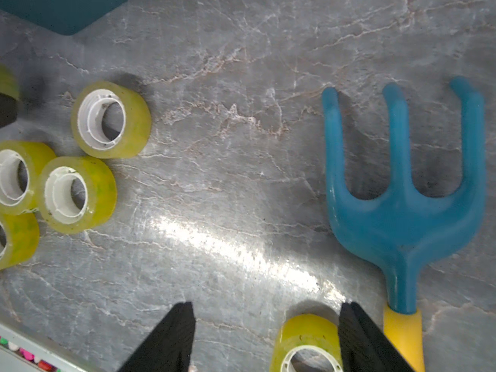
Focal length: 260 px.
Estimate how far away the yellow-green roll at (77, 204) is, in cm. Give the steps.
Physical span ≈ 4.6 cm
Endpoints: (77, 157), (77, 232)
Span in the image = 232 - 157 = 75 px
Distance = focal length × physical span / span in the image = 260 × 4.6 / 75 = 15.9 cm
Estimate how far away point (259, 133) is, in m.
0.158
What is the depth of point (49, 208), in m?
0.170
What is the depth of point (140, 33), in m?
0.170
